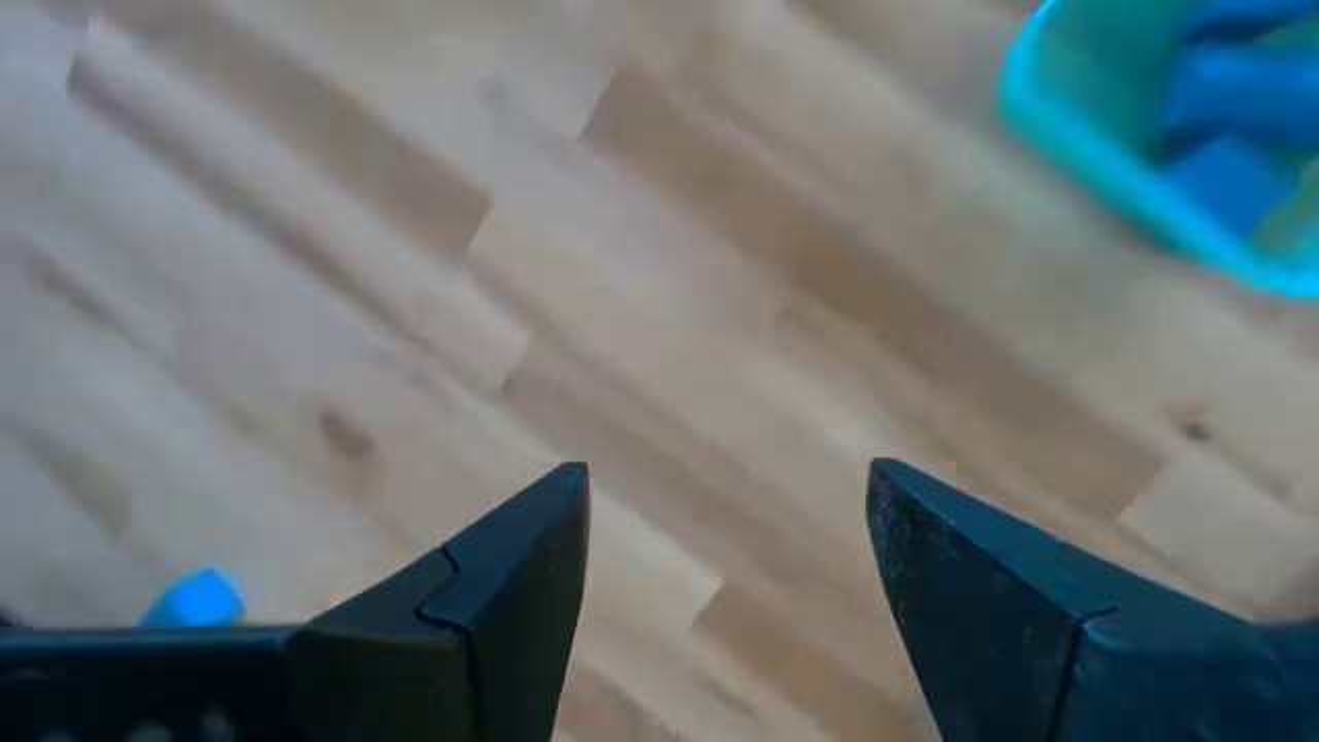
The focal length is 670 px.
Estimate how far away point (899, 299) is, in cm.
28.8
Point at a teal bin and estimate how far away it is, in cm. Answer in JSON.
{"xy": [1097, 48], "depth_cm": 25.8}
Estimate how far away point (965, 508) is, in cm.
8.5
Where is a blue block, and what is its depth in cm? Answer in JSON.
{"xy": [1225, 176], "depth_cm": 23.1}
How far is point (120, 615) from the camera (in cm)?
40.4
